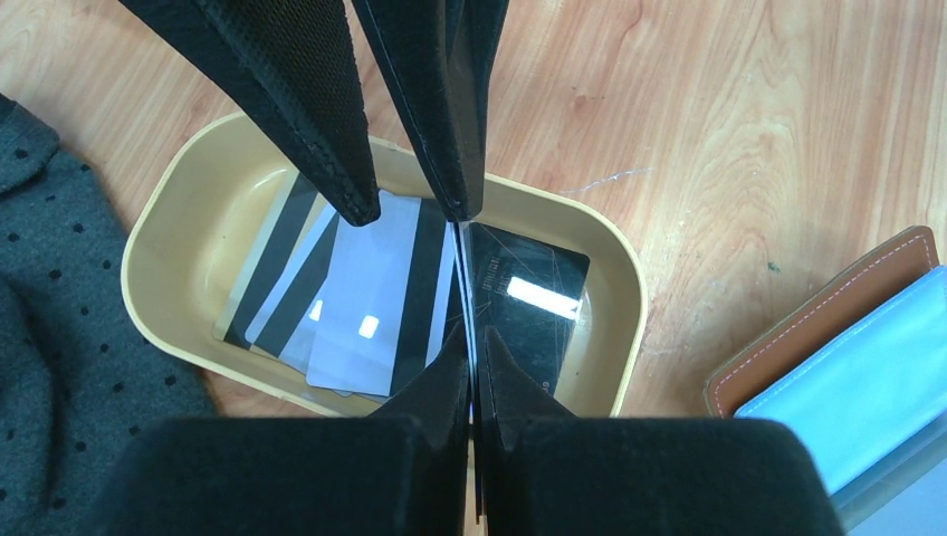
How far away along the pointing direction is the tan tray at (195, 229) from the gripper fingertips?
about 6.6 centimeters
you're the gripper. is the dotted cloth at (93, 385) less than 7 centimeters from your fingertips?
no
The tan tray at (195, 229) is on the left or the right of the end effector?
left
